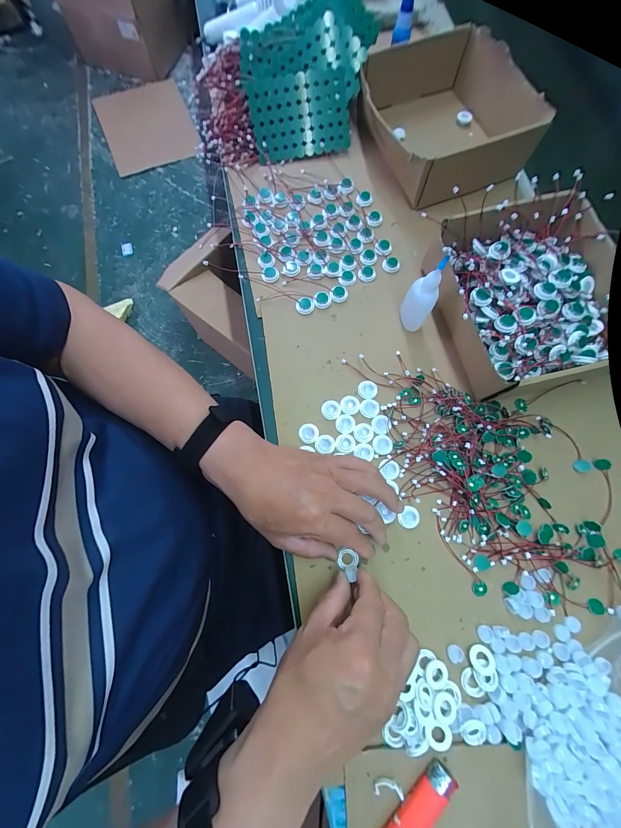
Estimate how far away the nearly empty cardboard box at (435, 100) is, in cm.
43.2
